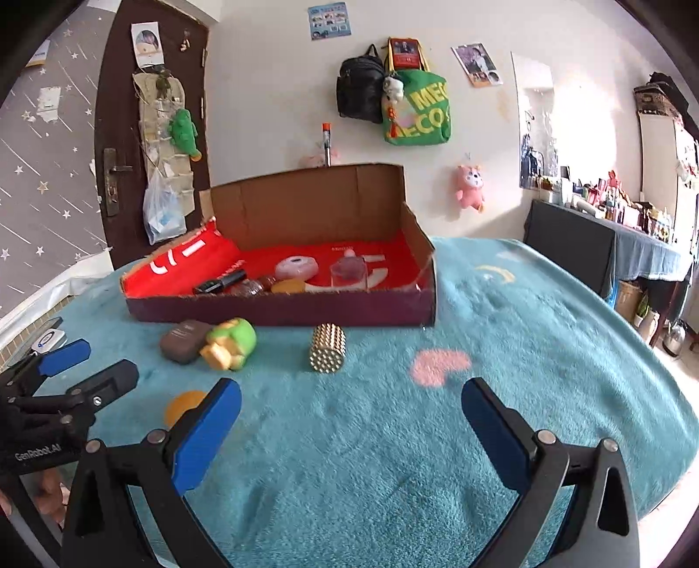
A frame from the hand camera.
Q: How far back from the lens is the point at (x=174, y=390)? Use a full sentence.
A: From where the picture was taken, the point at (x=174, y=390) is about 170 millimetres away.
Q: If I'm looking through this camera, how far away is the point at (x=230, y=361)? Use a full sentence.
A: From the viewpoint of this photo, the point at (x=230, y=361) is 185 millimetres away.
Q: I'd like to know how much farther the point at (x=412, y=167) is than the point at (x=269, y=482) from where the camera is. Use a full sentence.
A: With the point at (x=269, y=482) set to zero depth, the point at (x=412, y=167) sits at 1075 millimetres.
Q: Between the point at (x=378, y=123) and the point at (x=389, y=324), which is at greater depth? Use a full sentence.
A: Depth comparison of the point at (x=378, y=123) and the point at (x=389, y=324): the farther is the point at (x=378, y=123).
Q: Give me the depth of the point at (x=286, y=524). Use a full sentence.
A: The distance between the lens and the point at (x=286, y=524) is 91 millimetres.
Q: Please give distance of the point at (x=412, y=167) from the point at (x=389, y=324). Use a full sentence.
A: The Euclidean distance from the point at (x=412, y=167) to the point at (x=389, y=324) measures 1213 millimetres.
